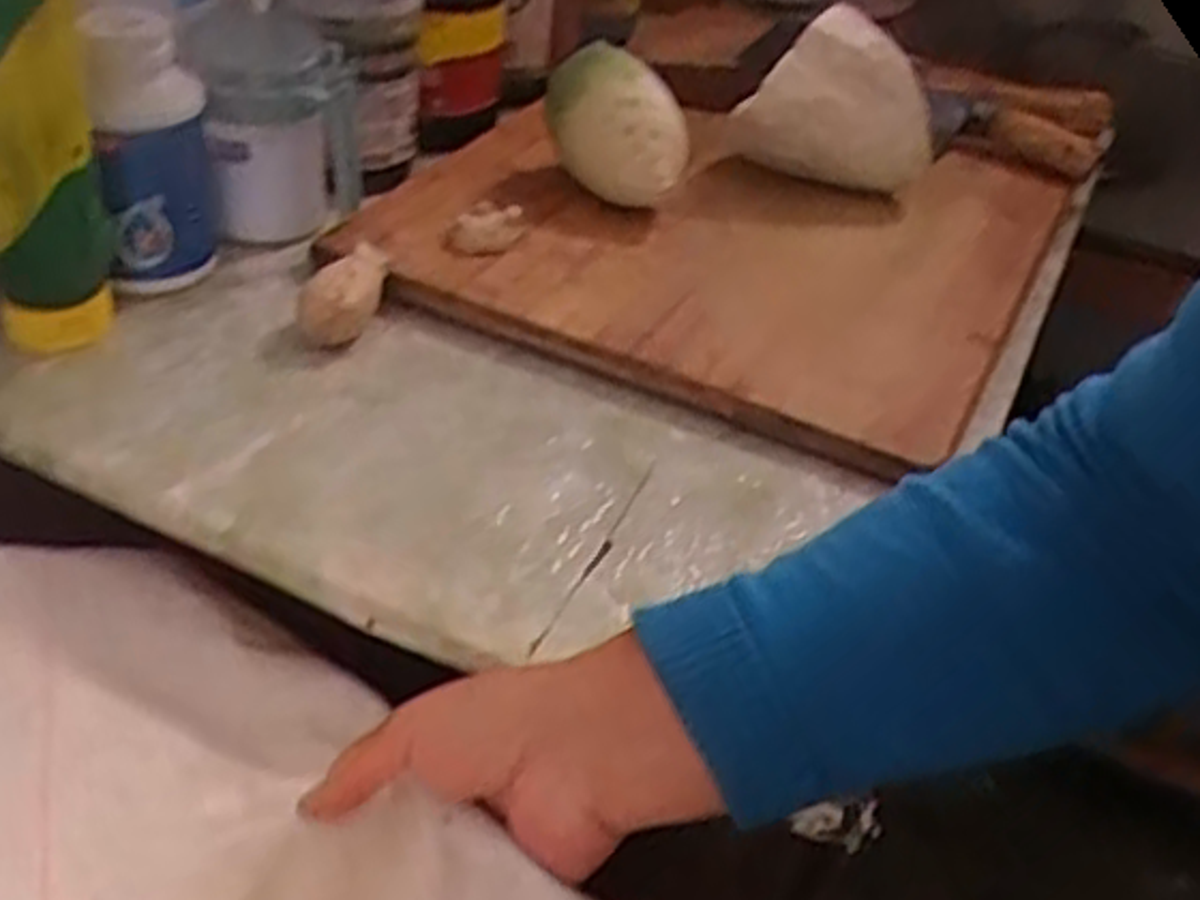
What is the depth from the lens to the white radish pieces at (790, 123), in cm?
77.9
